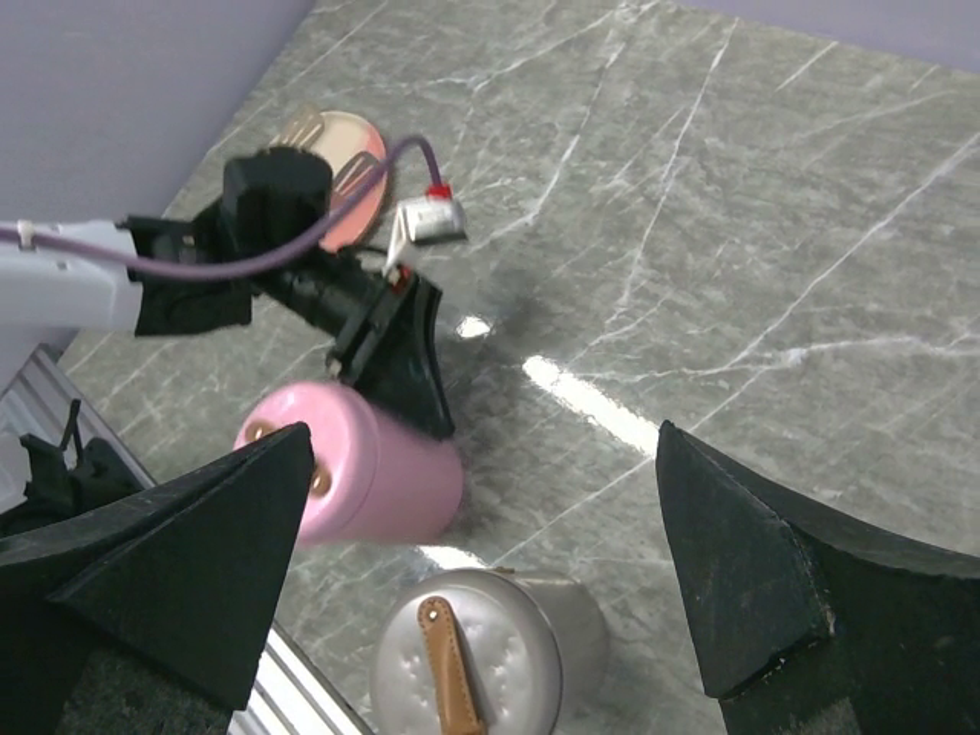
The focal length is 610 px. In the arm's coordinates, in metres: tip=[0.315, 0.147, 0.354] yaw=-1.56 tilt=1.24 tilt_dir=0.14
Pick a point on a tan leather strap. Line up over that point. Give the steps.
Tan leather strap: pixel (437, 620)
Going straight down, the gripper lands at: (658, 533)
Gap right in the image: about -0.100 m
Gap up in the image: about -0.055 m
Image right, in the arm's axes = (cos(yaw), sin(yaw)) = (cos(-1.56), sin(-1.56)) = (0.011, -1.000)
Image up, in the arm's axes = (-sin(yaw), cos(yaw)) = (1.000, 0.011)
Move = gap right * image right + gap up * image up = -0.100 * (0.011, -1.000) + (-0.055) * (1.000, 0.011) = (-0.056, 0.099) m
New position = tip + move = (0.315, 0.147) + (-0.056, 0.099) = (0.259, 0.246) m
Distance to move = sqrt((-0.056)^2 + 0.099^2) = 0.114 m
Lined up before the move (within 0.02 m)? 0.114 >= 0.02, so no
